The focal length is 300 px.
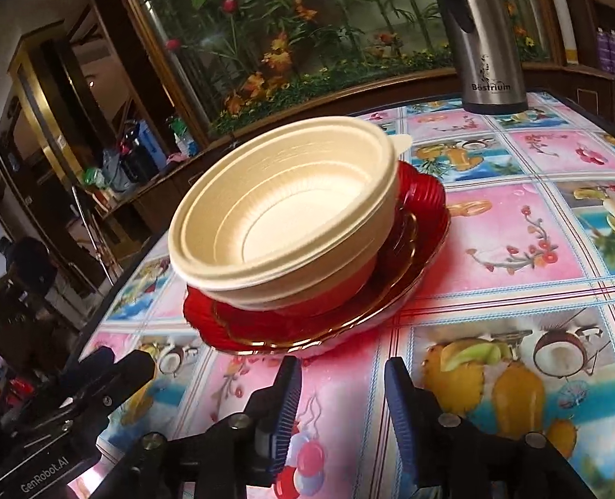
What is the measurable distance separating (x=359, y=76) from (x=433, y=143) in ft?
3.403

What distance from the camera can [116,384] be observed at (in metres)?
0.115

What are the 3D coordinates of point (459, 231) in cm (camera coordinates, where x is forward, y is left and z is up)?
(21.6, -12.0, 1.7)

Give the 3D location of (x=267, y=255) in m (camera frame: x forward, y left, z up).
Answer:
(0.127, 0.017, -0.002)

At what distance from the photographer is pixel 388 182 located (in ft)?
0.450

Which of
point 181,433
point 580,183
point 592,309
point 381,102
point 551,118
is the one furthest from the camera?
point 381,102

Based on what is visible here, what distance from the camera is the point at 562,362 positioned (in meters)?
0.104

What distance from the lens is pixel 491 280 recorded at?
167 millimetres

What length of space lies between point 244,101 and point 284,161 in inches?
53.23

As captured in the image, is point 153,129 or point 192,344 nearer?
point 192,344

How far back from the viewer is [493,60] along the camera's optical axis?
0.343 m

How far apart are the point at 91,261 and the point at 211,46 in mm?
2981

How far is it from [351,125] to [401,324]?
13.7cm

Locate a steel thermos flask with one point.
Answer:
(485, 37)

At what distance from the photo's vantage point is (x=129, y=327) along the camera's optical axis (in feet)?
1.056

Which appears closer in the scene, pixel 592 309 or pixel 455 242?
pixel 592 309

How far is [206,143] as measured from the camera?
1.502 m

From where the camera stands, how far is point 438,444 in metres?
0.063
